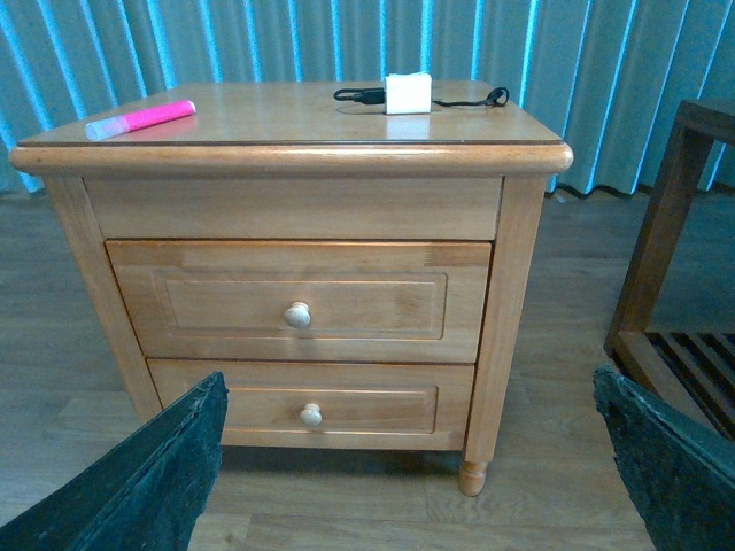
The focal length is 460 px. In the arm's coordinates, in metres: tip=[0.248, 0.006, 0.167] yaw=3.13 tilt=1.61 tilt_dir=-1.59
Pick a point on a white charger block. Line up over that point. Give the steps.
White charger block: pixel (409, 91)
Where the gripper would land: below the image
Error right in the image ≈ 0.034 m
Error up in the image ≈ 0.418 m
Image right, in the arm's axes = (cos(yaw), sin(yaw)) = (cos(3.13), sin(3.13)) = (-1.000, 0.012)
Image up, in the arm's axes = (-sin(yaw), cos(yaw)) = (-0.012, -1.000)
Move = error right * image right + error up * image up = 0.034 * (-1.000, 0.012) + 0.418 * (-0.012, -1.000) = (-0.039, -0.418) m
Goal = tip + move = (0.248, 0.006) + (-0.039, -0.418) = (0.209, -0.412) m
Length of the move = sqrt((-0.039)^2 + (-0.418)^2) = 0.420 m
Already lined up (within 0.02 m)? 0.420 >= 0.02, so no
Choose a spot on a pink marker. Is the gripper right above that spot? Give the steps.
Pink marker: pixel (140, 118)
Where the gripper would land: below the image
Error right in the image ≈ -0.223 m
Error up in the image ≈ 0.372 m
Image right, in the arm's axes = (cos(yaw), sin(yaw)) = (cos(3.13), sin(3.13)) = (-1.000, 0.012)
Image up, in the arm's axes = (-sin(yaw), cos(yaw)) = (-0.012, -1.000)
Move = error right * image right + error up * image up = -0.223 * (-1.000, 0.012) + 0.372 * (-0.012, -1.000) = (0.219, -0.375) m
Goal = tip + move = (0.248, 0.006) + (0.219, -0.375) = (0.467, -0.369) m
Length of the move = sqrt(0.219^2 + (-0.375)^2) = 0.434 m
Lined up (within 0.02 m)? 0.434 >= 0.02, so no
